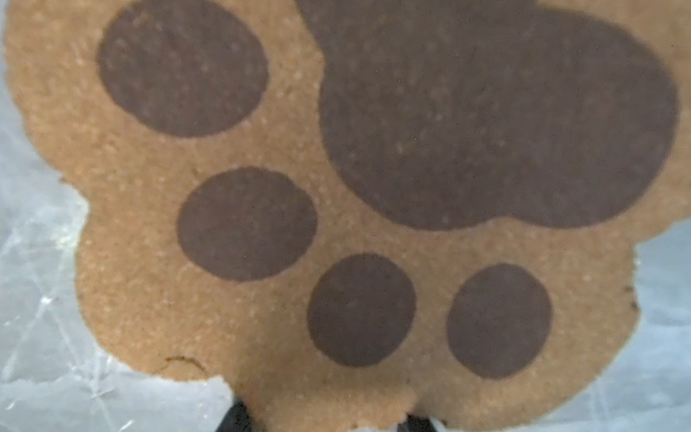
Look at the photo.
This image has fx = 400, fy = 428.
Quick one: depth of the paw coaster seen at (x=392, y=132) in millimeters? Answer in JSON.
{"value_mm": 64}
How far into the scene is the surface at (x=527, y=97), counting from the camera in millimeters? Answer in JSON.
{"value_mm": 62}
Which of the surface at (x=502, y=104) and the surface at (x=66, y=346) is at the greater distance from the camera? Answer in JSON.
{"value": "surface at (x=66, y=346)"}
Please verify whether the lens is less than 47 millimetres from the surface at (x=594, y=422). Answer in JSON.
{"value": false}
